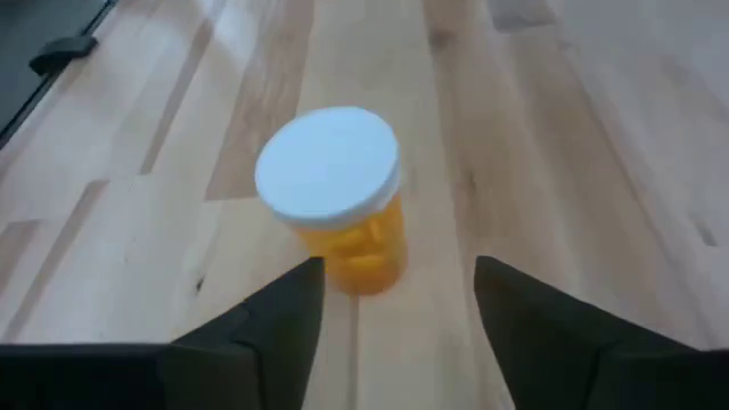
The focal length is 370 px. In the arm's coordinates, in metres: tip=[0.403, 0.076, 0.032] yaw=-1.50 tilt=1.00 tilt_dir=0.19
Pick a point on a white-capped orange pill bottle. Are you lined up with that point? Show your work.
White-capped orange pill bottle: pixel (327, 165)
Going straight down, the gripper lands at: (412, 322)
Error right in the picture ≈ -0.018 m
Error up in the picture ≈ 0.025 m
Picture right, in the arm's axes = (cos(yaw), sin(yaw)) = (cos(-1.50), sin(-1.50)) = (0.071, -0.997)
Picture up, in the arm's axes = (-sin(yaw), cos(yaw)) = (0.997, 0.071)
Move = error right × picture right + error up × picture up = -0.018 × (0.071, -0.997) + 0.025 × (0.997, 0.071) = (0.024, 0.020) m
Target = tip + move = (0.403, 0.076) + (0.024, 0.020) = (0.427, 0.096) m
Length of the move = √(0.024² + 0.020²) = 0.031 m
Lined up (within 0.02 m)? 0.031 ≥ 0.02, so no
